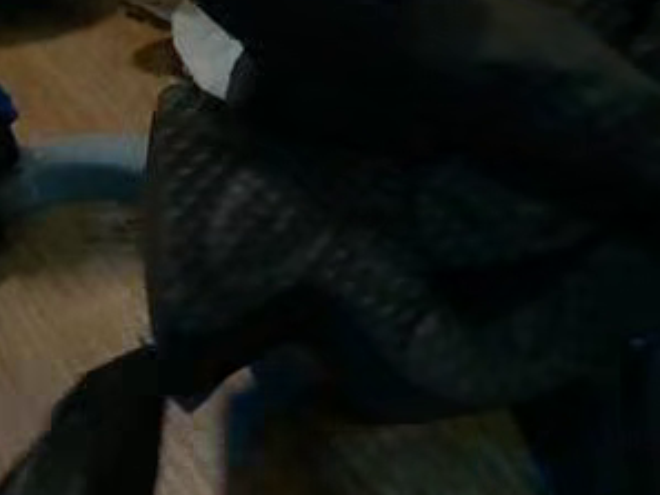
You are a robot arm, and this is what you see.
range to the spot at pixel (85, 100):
19.5 cm
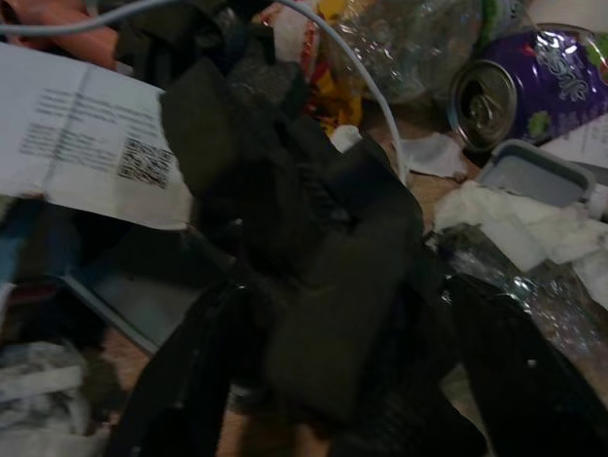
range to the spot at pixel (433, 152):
23.6 cm
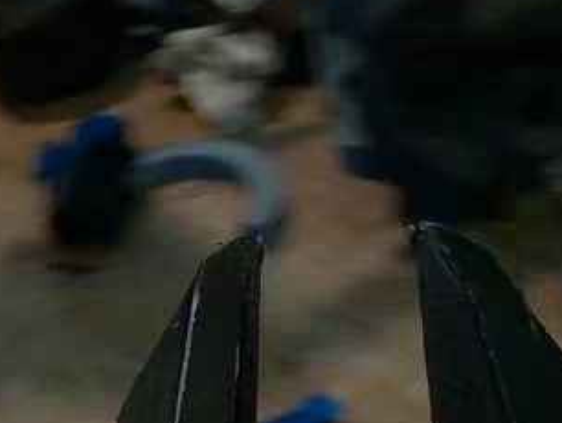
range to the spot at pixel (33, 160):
28.6 cm
